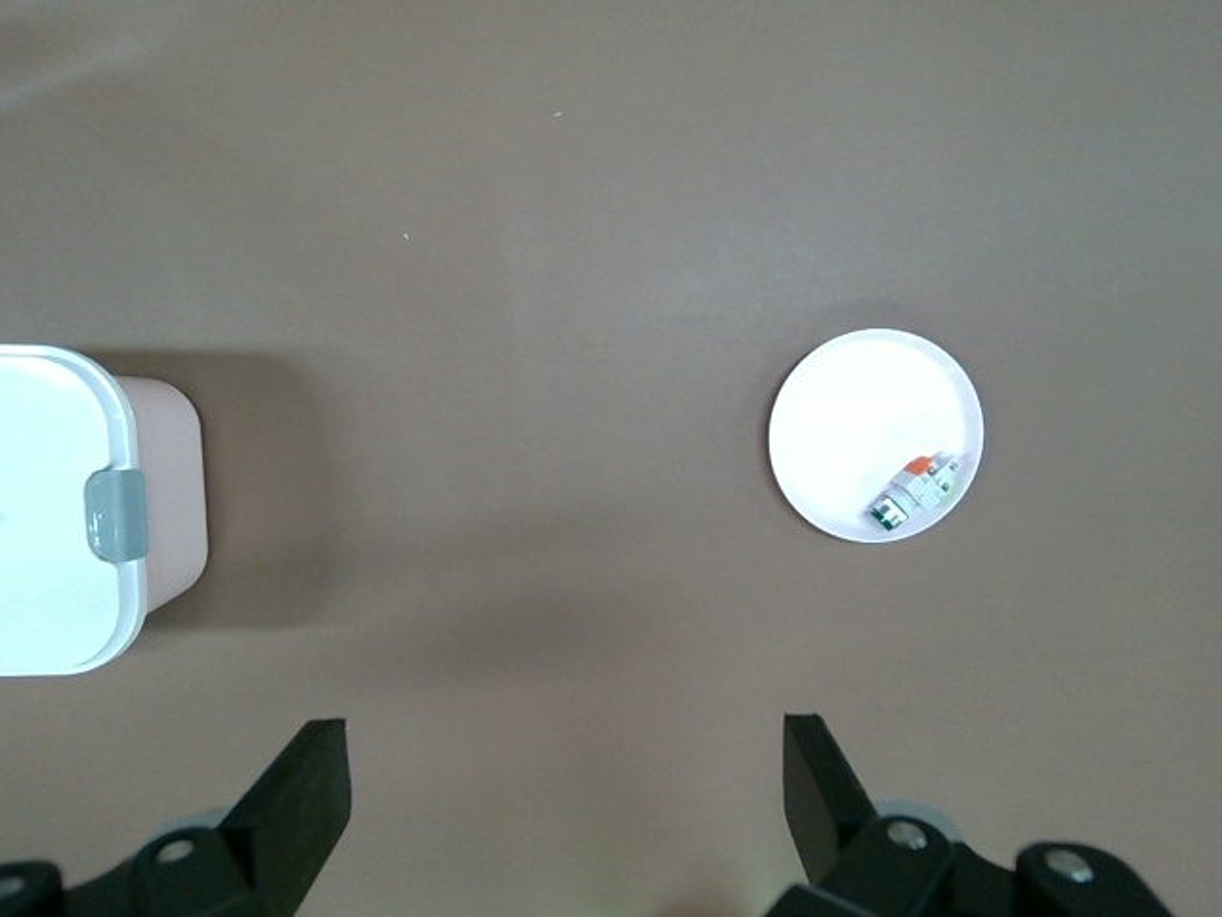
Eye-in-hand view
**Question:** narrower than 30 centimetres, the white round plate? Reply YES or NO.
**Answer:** YES

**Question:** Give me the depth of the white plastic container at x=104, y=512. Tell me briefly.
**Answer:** 52 centimetres from the camera.

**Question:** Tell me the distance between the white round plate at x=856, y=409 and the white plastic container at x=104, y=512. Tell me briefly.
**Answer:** It's about 59 centimetres.

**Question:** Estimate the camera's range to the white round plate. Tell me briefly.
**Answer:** About 65 centimetres from the camera.

